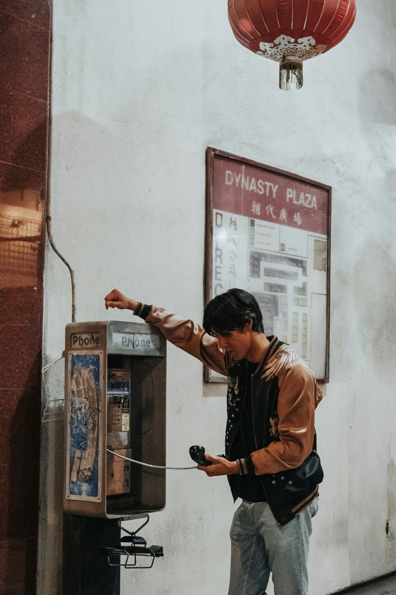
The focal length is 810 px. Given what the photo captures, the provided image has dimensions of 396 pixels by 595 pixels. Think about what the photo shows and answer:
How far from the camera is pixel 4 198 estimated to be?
11.7 feet

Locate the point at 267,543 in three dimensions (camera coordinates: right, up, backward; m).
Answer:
(0.28, -0.99, -3.22)

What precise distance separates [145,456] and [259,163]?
7.06 feet

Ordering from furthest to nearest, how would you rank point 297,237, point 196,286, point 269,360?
1. point 297,237
2. point 196,286
3. point 269,360

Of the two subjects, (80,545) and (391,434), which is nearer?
(80,545)

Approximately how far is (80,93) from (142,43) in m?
0.59

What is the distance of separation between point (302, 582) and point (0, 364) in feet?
5.11

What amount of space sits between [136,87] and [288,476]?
7.36ft

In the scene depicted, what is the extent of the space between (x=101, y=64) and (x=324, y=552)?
3549mm

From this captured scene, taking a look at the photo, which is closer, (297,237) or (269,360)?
(269,360)

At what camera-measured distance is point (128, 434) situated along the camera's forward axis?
3699 mm

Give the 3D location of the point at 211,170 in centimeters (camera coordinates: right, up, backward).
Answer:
(8, 73, -472)

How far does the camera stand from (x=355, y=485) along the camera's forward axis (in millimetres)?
5953

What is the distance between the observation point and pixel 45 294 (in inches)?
147

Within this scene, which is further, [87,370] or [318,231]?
[318,231]

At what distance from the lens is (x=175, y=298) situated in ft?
14.6

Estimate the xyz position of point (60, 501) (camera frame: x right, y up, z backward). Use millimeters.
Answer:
(-627, -930, -3703)

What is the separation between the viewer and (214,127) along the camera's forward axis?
482 cm

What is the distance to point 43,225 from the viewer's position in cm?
374

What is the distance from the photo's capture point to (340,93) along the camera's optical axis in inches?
237

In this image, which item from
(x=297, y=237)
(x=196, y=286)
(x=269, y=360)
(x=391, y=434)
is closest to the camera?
(x=269, y=360)

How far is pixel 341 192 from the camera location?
5.99 meters

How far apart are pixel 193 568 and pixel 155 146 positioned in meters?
2.33
